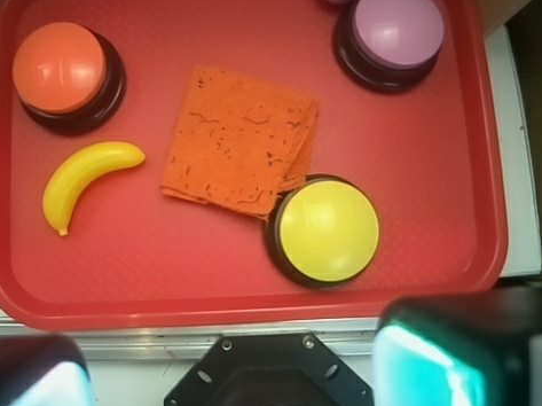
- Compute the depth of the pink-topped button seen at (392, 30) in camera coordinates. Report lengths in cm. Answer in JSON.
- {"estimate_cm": 27.3}
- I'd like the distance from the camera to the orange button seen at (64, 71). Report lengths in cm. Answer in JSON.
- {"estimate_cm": 27.5}
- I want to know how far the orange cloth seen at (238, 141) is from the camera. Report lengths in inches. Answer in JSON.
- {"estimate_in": 11.4}
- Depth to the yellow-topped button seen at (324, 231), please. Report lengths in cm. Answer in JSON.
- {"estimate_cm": 26.9}
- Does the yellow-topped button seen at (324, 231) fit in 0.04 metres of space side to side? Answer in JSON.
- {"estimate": false}
